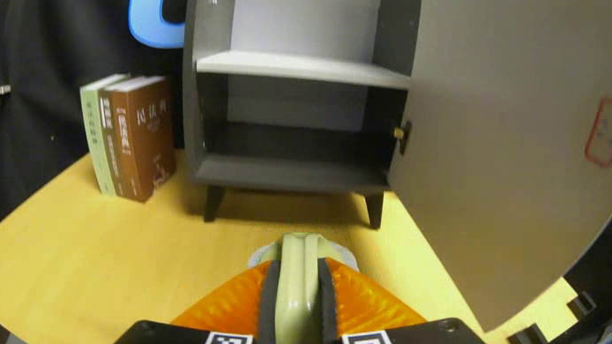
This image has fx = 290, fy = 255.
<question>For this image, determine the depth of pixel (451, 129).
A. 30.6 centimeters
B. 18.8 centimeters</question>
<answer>A</answer>
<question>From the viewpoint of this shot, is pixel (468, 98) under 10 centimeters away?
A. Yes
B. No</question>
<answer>B</answer>
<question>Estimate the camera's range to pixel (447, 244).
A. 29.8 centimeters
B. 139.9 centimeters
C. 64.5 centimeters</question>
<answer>A</answer>
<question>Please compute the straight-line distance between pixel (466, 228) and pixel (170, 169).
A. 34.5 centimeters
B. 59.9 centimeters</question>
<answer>B</answer>
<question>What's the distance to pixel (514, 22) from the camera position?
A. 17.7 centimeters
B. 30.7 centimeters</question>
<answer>A</answer>
